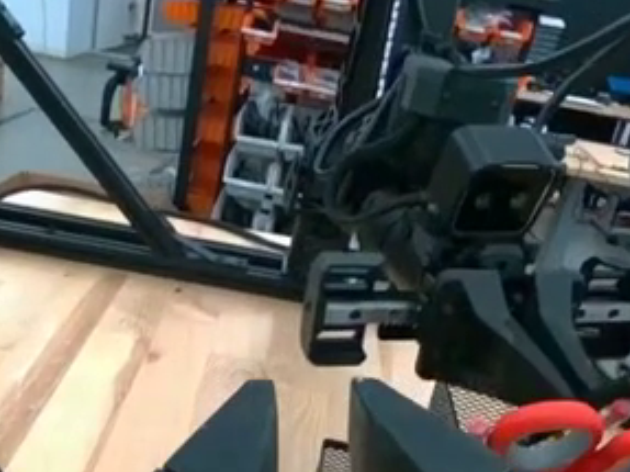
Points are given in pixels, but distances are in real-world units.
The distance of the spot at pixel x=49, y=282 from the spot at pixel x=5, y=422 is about 20.6 cm.
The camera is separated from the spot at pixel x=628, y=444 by 24.4 cm.
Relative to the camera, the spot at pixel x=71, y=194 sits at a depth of 79.5 cm.
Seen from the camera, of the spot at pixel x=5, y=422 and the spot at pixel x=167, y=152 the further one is the spot at pixel x=167, y=152.
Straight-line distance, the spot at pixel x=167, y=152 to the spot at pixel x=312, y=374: 223.8 cm.
